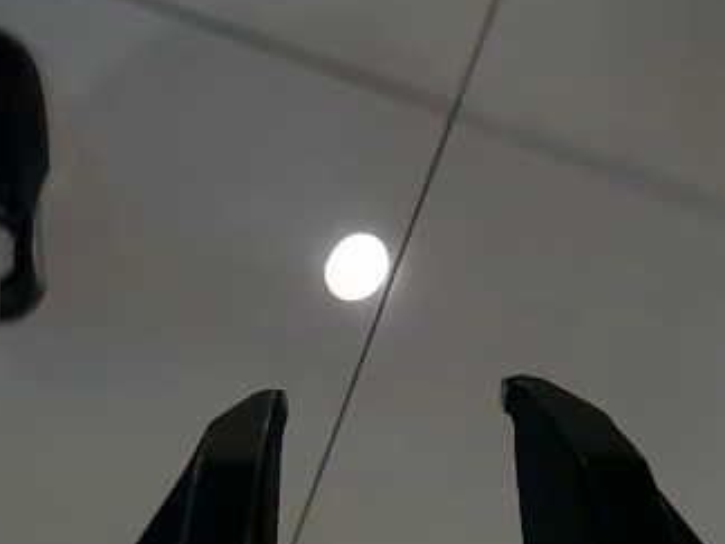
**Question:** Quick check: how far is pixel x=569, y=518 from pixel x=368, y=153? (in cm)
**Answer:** 55.3

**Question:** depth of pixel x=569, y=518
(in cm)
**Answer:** 8.4

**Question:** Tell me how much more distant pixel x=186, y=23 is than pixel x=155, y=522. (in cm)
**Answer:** 49.6

